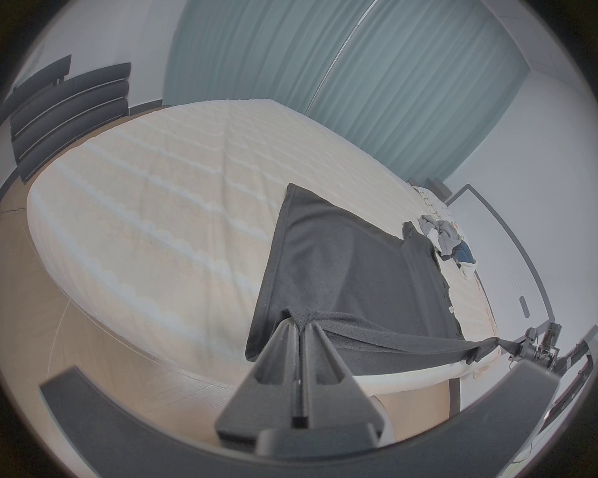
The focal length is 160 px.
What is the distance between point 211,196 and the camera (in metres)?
0.227

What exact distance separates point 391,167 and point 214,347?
77.89 inches

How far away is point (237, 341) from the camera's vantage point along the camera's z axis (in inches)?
5.53

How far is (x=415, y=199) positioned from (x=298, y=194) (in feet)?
3.713

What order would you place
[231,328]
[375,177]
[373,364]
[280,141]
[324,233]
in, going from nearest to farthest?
[231,328]
[373,364]
[324,233]
[280,141]
[375,177]

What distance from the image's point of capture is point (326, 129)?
1.061 metres

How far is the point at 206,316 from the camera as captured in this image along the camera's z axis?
0.460 feet

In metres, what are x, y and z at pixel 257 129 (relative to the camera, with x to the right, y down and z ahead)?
(-0.138, -0.371, 0.473)

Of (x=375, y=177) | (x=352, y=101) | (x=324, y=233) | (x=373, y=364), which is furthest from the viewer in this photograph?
(x=352, y=101)

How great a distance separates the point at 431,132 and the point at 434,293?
173.1 cm

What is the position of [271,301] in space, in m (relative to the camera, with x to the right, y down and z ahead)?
(-0.030, 0.071, 0.176)

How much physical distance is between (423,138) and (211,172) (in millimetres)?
1926

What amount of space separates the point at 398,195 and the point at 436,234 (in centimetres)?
31.2

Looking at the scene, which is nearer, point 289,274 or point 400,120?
point 289,274

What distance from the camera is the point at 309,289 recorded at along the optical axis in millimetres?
200

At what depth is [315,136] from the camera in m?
0.737

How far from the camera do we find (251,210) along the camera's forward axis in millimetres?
251

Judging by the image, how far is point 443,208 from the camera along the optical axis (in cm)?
104.5

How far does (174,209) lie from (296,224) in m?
0.186

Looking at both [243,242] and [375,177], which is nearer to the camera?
[243,242]

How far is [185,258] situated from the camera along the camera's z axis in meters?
0.160

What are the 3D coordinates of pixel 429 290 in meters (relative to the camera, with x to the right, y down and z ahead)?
(0.346, 0.134, 0.344)

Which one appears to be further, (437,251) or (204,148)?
(437,251)
